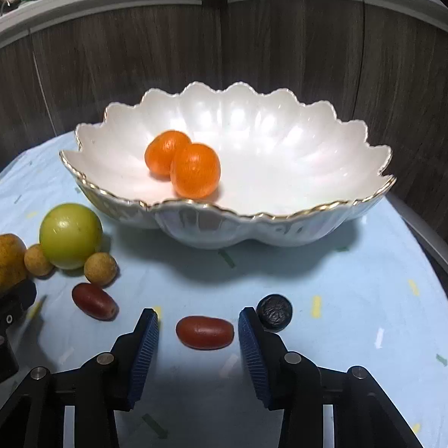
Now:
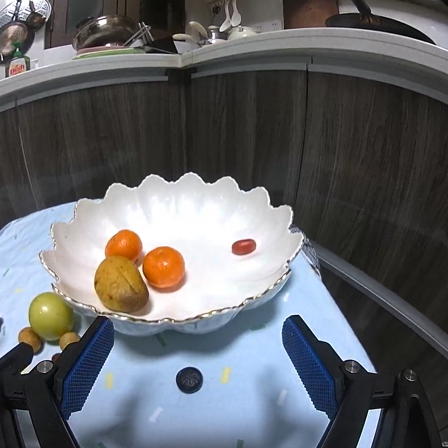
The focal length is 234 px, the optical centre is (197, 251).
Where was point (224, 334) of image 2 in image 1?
[309, 253]
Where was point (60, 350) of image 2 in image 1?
[83, 279]
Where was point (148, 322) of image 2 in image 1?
[239, 217]
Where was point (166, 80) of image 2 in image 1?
[200, 3]
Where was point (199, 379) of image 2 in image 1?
[289, 311]
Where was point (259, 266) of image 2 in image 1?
[337, 178]
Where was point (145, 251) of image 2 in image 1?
hidden
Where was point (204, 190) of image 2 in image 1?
[257, 101]
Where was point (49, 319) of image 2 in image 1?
[67, 238]
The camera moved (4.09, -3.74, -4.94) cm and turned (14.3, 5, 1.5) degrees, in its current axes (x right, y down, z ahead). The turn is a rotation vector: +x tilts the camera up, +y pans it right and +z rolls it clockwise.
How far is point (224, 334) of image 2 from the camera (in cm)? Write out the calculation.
Match in image 1: (309, 253)
Lens distortion: too large to triangulate
Depth by eye: about 20.4 cm
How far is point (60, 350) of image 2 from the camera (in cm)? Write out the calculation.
Match in image 1: (83, 279)
Lens distortion: too large to triangulate
Depth by eye: about 18.5 cm
